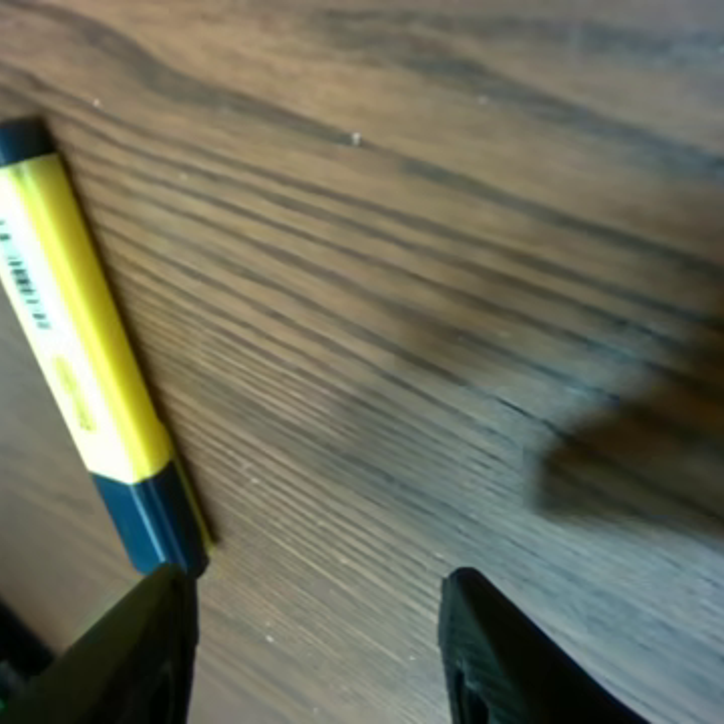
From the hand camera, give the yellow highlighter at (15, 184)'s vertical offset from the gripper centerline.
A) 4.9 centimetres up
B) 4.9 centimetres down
A
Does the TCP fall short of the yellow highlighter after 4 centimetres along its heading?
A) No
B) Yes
B
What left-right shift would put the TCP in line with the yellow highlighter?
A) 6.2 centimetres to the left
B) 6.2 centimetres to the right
A
